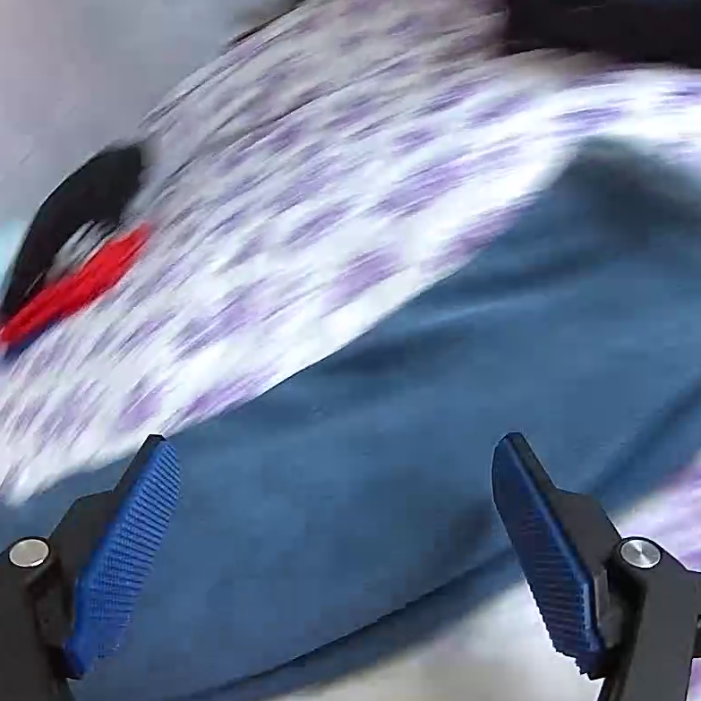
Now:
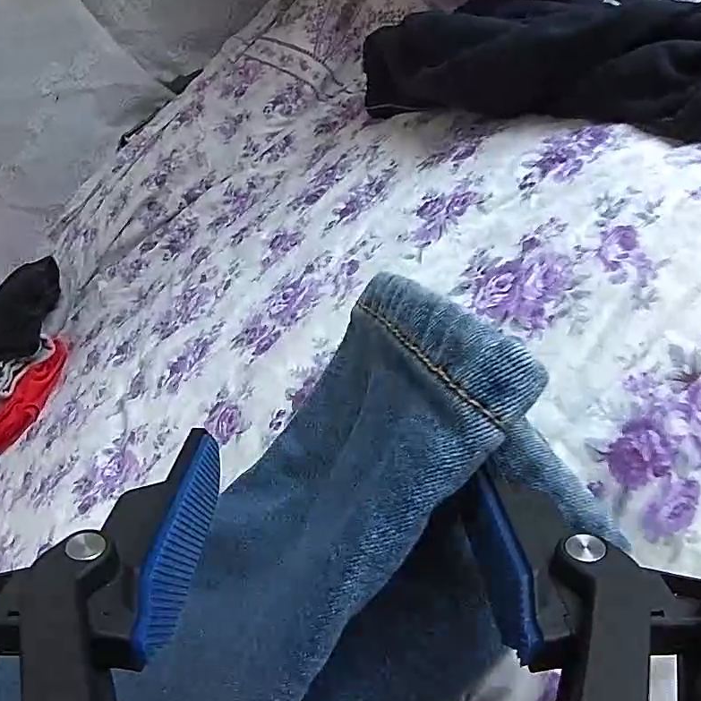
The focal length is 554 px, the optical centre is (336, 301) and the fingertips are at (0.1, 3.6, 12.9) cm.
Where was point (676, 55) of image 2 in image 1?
out of view
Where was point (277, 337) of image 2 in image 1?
[418, 208]
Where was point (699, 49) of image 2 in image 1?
out of view
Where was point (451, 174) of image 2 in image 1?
[593, 95]
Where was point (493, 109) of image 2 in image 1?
[629, 53]
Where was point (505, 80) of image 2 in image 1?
[646, 27]
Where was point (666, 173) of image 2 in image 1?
out of view
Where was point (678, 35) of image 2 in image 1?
out of view
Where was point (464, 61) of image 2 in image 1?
[609, 7]
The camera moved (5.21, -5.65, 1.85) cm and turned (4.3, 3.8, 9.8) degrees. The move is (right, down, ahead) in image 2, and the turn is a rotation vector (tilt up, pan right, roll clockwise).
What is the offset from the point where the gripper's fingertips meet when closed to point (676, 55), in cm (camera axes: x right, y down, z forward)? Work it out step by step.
In image 1: out of view, so can't triangulate
Depth by eye ≈ 19.6 cm
Right of the camera ≈ 15.3 cm
Down from the camera ≈ -11.0 cm
From the fingertips = (right, down, depth) - fingertips = (15.3, -11.0, 19.6) - (0.1, 3.6, 12.9) = (15.2, -14.6, 6.7) cm
Is that point where the fingertips would close? no
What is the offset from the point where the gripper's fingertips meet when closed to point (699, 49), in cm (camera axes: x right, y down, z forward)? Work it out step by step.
In image 1: out of view, so can't triangulate
Depth by eye ≈ 18.5 cm
Right of the camera ≈ 15.9 cm
Down from the camera ≈ -11.0 cm
From the fingertips = (right, down, depth) - fingertips = (15.9, -11.0, 18.5) - (0.1, 3.6, 12.9) = (15.8, -14.6, 5.6) cm
Is that point where the fingertips would close? no
